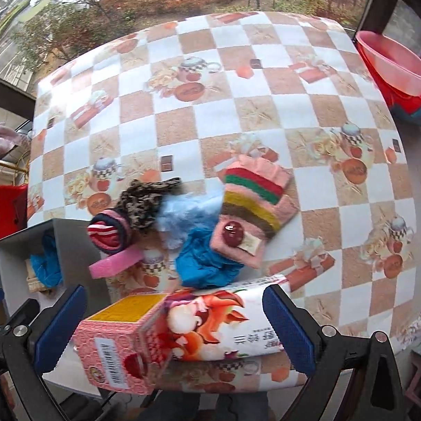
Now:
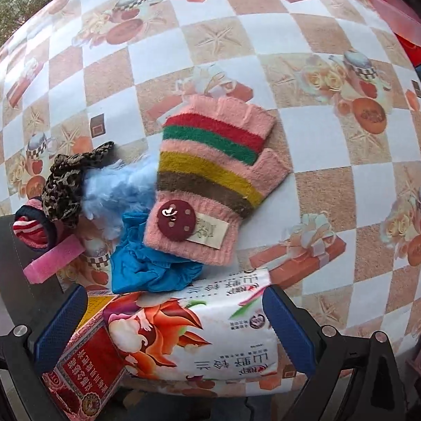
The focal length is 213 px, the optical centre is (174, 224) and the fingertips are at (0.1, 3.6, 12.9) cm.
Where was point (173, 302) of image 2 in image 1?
[222, 291]
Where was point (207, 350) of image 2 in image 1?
[245, 326]
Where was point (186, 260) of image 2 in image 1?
[233, 262]
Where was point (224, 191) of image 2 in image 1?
[259, 220]
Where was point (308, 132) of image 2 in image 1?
[311, 184]
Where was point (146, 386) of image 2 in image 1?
[172, 384]
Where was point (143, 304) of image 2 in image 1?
[198, 294]
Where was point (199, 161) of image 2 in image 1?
[246, 199]
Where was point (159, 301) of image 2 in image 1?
[210, 292]
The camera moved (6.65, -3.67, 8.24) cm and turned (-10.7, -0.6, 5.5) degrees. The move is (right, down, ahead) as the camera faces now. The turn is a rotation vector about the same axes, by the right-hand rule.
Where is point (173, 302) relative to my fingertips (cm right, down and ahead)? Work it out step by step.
In image 1: (222, 291)
Lens distortion: small
Corrected for the turn = (222, 291) rotated by (10.7, 0.6, -5.5) degrees = (227, 245)
Disparity in y = 245 - 302 = -57 px
Pixels from centre = 245 - 224 = 21 px
Depth = (focal length * move down - pixels from centre * move ahead) / disparity = (213 * (-3.67) - 21 * 8.24) / (-57) = (-781.71 - 173.04) / (-57) = -954.75 / (-57) = 16.8 cm
Right of the camera ~ -0.1 cm
Down from the camera ~ 6.4 cm
From the fingertips = (right, down, depth) - fingertips = (-0.1, 6.4, 16.8) - (0.1, 3.6, 12.9) = (-0.2, 2.8, 3.9) cm
Between the fingers? no
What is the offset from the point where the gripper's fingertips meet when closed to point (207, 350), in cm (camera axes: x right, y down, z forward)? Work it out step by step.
In image 1: (245, 326)
Lens distortion: large, but it mostly cancels out here
Corrected for the turn = (245, 326) rotated by (10.7, 0.6, -5.5) degrees = (250, 274)
Disparity in y = 274 - 350 = -76 px
Pixels from centre = 274 - 224 = 50 px
Depth = (focal length * move down - pixels from centre * move ahead) / disparity = (213 * (-3.67) - 50 * 8.24) / (-76) = (-781.71 - 412) / (-76) = -1193.71 / (-76) = 15.7 cm
Right of the camera ~ 2.9 cm
Down from the camera ~ 10.8 cm
From the fingertips = (right, down, depth) - fingertips = (2.9, 10.8, 15.7) - (0.1, 3.6, 12.9) = (2.8, 7.2, 2.8) cm
Between the fingers? no
